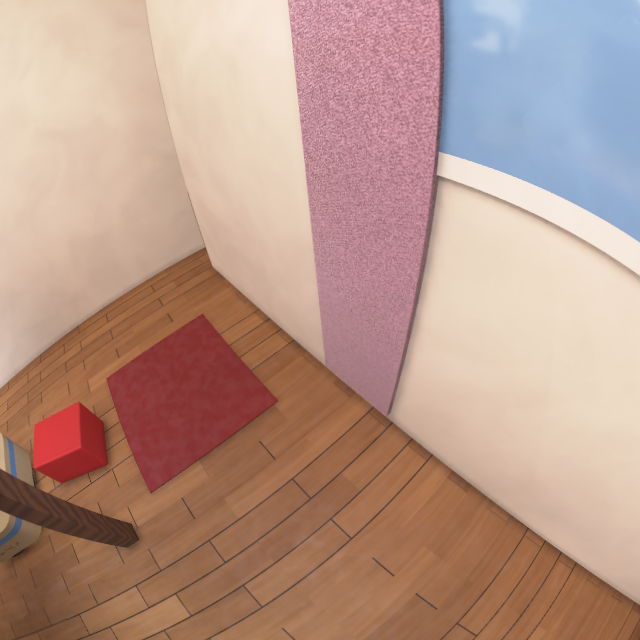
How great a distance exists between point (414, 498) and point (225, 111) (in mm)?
1303

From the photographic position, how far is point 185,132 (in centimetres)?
98.3

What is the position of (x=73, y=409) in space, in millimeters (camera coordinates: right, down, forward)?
(-965, 350, 846)

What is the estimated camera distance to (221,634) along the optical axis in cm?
48.3

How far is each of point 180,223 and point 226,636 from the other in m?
2.03

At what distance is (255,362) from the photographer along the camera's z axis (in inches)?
46.94

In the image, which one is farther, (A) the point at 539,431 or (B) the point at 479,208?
(A) the point at 539,431

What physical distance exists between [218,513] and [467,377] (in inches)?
32.85

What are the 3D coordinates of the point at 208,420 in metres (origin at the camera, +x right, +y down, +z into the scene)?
(-0.413, 0.373, 1.008)

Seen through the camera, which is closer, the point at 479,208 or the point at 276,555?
the point at 479,208

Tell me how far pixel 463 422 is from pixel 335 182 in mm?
633

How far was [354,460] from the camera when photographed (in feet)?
2.91

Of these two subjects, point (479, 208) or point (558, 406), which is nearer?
point (479, 208)

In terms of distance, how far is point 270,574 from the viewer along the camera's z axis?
0.64 m

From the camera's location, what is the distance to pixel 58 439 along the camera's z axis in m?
0.75

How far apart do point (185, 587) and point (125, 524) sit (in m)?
0.29

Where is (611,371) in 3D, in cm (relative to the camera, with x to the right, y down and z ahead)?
(44.4, 7.8, 29.3)

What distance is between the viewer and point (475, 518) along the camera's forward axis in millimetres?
694

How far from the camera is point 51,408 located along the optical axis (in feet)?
3.40

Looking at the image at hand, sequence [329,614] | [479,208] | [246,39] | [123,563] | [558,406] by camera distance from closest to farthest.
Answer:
[479,208]
[558,406]
[246,39]
[329,614]
[123,563]

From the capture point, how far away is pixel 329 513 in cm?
77.0

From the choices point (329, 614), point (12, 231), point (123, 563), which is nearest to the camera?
point (329, 614)

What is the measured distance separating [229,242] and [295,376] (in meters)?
0.65
